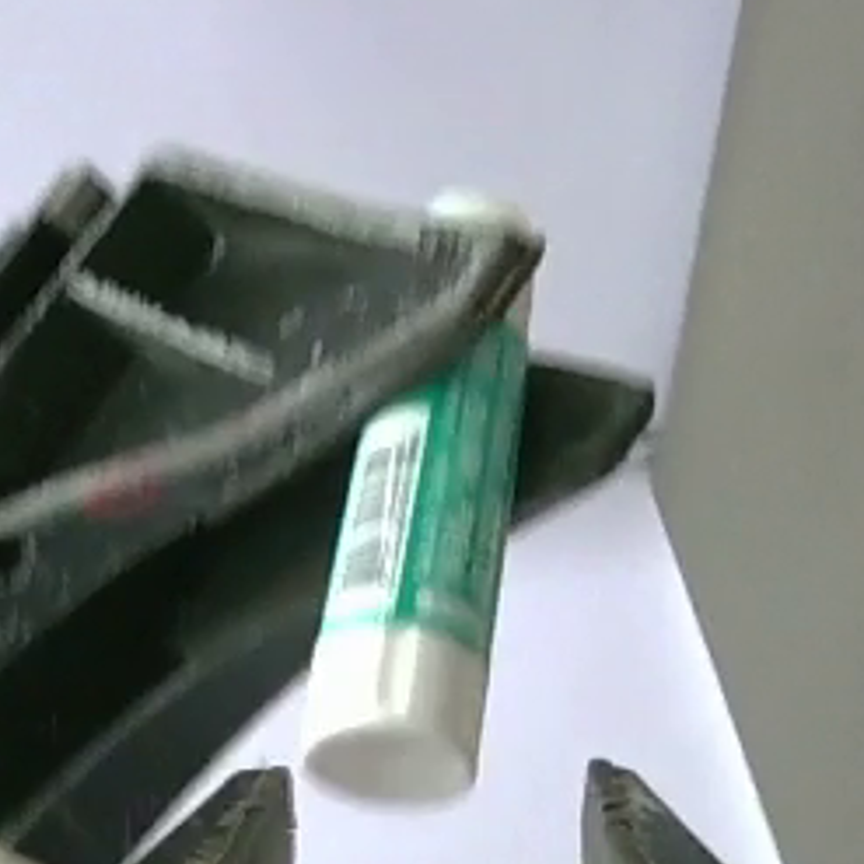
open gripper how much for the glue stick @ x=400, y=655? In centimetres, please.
~1.8 centimeters

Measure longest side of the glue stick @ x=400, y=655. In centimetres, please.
~5.0 centimeters

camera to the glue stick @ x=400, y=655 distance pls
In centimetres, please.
~13.9 centimeters

